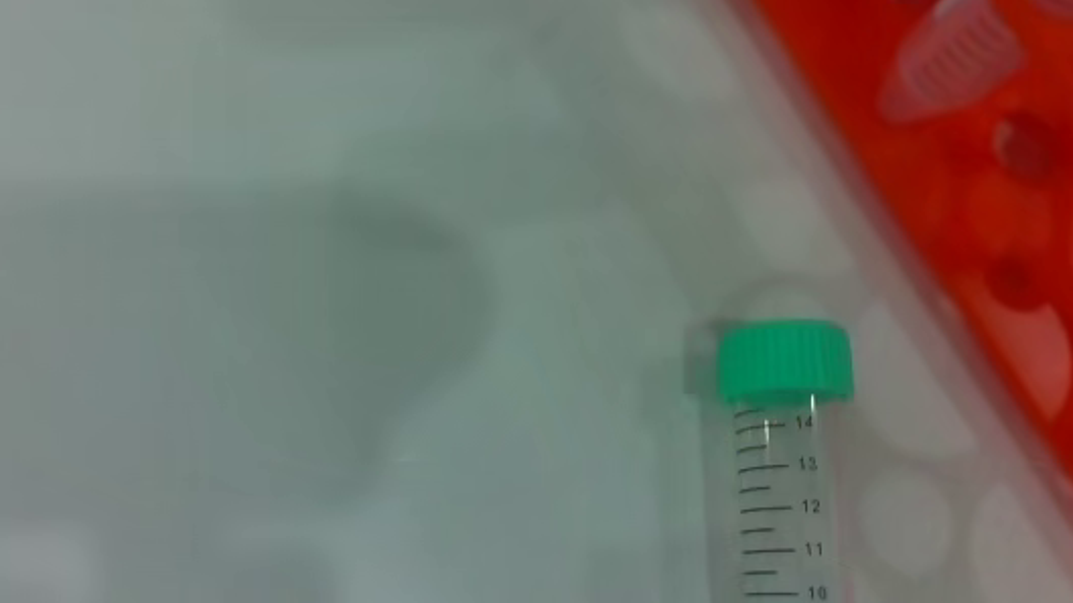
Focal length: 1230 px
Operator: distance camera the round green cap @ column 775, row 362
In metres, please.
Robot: 0.184 m
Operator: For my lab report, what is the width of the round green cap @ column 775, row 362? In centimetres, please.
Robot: 1.3 cm
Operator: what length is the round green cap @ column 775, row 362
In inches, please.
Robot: 0.8 in
